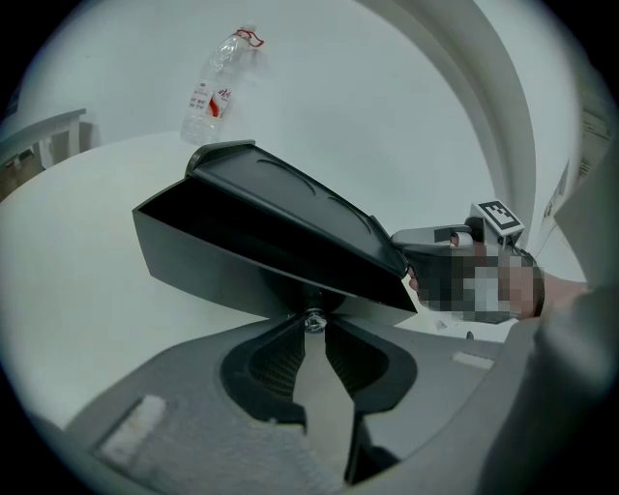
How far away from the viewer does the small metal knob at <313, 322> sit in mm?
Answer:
approx. 101 millimetres
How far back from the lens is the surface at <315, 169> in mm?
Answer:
approx. 382 millimetres
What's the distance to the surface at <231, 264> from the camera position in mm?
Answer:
approx. 84 millimetres
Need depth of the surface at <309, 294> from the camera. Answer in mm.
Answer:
approx. 101 millimetres
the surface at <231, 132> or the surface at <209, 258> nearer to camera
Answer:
the surface at <209, 258>
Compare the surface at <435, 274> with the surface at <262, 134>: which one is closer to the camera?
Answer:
the surface at <435, 274>
